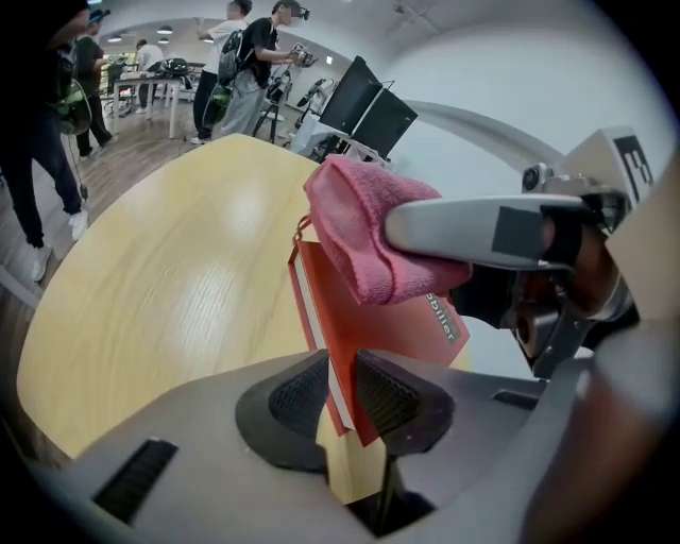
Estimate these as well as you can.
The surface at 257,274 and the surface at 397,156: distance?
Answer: 204.8 cm
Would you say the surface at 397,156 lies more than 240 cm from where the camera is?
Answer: Nope
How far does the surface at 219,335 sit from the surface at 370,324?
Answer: 12.0 cm
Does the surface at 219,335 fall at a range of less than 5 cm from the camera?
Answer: Nope
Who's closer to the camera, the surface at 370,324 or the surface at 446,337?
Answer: The surface at 370,324
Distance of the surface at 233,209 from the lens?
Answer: 16.9 cm
